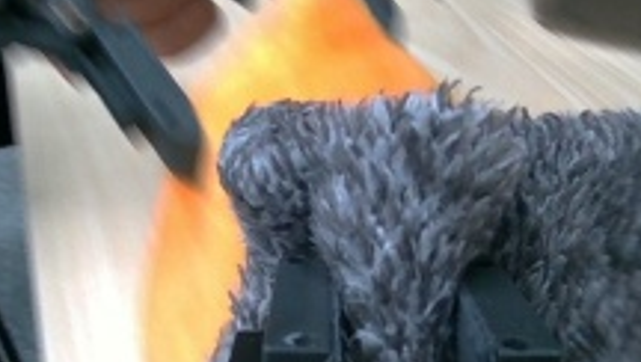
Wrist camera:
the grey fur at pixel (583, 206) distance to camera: 9.1 centimeters
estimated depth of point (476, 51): 35.1 centimeters
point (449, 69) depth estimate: 34.6 centimeters
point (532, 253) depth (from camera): 9.1 centimeters
